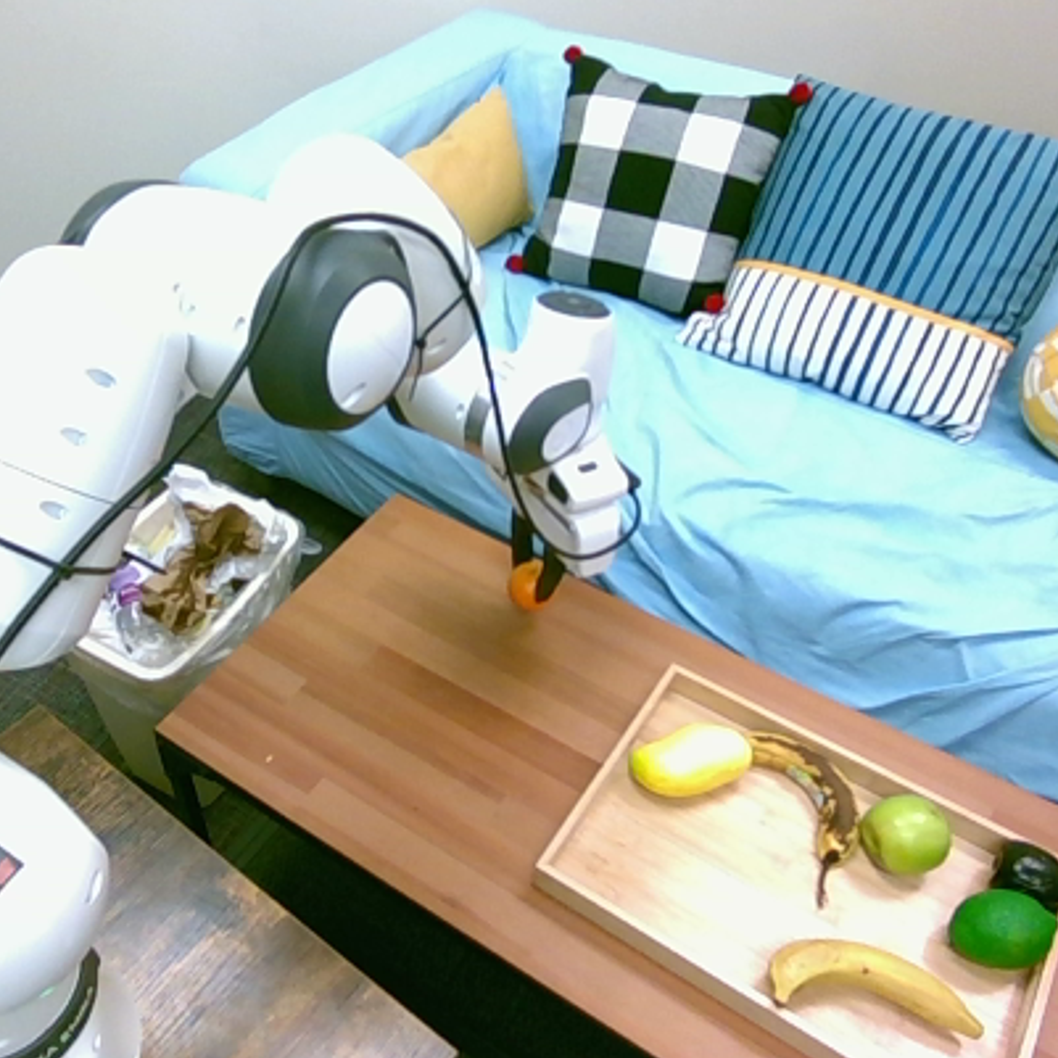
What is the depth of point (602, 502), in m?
1.013
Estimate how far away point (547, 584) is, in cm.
114.9
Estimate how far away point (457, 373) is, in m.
0.738
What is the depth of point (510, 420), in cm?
90.9
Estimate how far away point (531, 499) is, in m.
1.104
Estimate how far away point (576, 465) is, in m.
1.018
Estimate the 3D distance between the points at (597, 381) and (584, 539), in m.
0.152
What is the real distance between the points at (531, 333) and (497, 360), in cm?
3.8
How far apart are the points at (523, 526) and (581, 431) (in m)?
0.218
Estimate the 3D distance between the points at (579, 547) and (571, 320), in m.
0.222
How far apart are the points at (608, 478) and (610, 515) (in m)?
0.037
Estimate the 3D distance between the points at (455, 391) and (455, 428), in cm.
3.2
